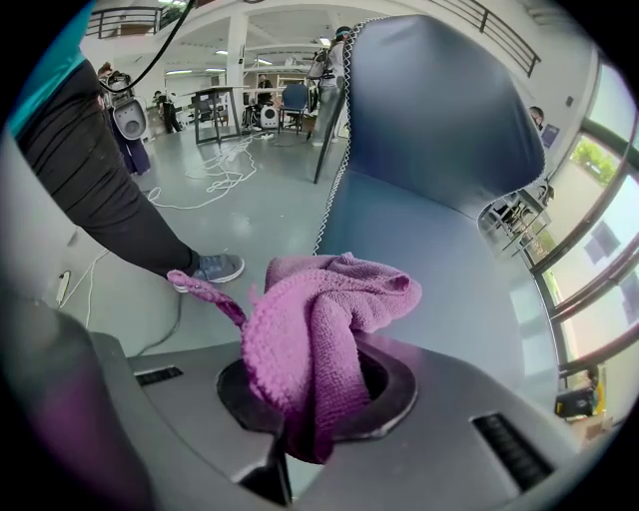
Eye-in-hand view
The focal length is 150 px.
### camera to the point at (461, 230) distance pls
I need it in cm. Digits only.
24.7

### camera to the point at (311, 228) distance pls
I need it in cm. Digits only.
79.7

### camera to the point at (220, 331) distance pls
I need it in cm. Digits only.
42.2

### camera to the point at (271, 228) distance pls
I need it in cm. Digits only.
74.7

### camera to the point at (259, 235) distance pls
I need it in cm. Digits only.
70.5

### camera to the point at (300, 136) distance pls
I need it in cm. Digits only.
211.6

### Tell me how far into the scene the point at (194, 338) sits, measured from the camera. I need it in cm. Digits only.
38.2

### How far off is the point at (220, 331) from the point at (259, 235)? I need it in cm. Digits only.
45.9

